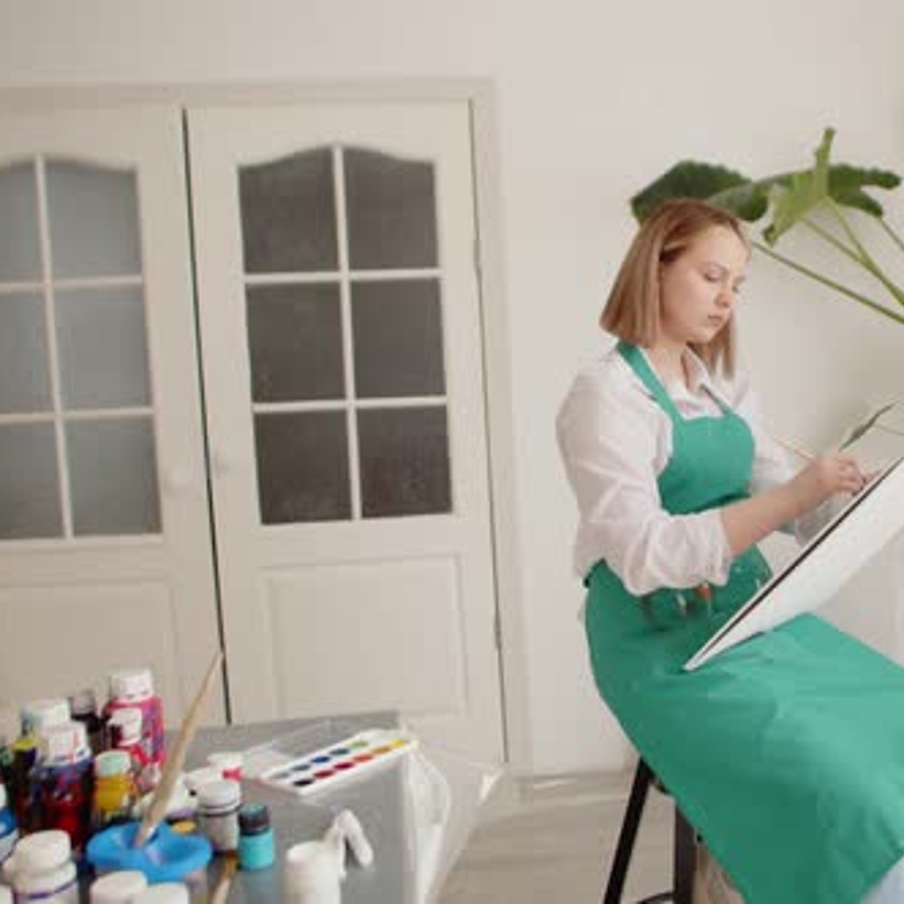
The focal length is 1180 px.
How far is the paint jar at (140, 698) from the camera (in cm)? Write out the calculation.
Endpoints: (144, 667), (153, 764)
Real size ~ 14.9 cm
Apparent size = sqrt((153 - 144)**2 + (764 - 667)**2) = 97 px
Distance = focal length * real size / apparent size = 1180 * 14.9 / 97 = 181.3 cm
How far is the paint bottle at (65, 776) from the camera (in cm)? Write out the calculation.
Endpoints: (79, 722), (75, 845)
Real size ~ 16.9 cm
Apparent size = sqrt((79 - 75)**2 + (845 - 722)**2) = 123 px
Distance = focal length * real size / apparent size = 1180 * 16.9 / 123 = 162.1 cm
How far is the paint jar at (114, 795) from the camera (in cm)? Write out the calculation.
Endpoints: (112, 749), (109, 825)
Real size ~ 10.4 cm
Apparent size = sqrt((112 - 109)**2 + (825 - 749)**2) = 76 px
Distance = focal length * real size / apparent size = 1180 * 10.4 / 76 = 161.5 cm
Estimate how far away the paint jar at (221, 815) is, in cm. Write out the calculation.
Endpoints: (222, 777), (222, 853)
Real size ~ 10.4 cm
Apparent size = 853 - 777 = 76 px
Distance = focal length * real size / apparent size = 1180 * 10.4 / 76 = 161.5 cm
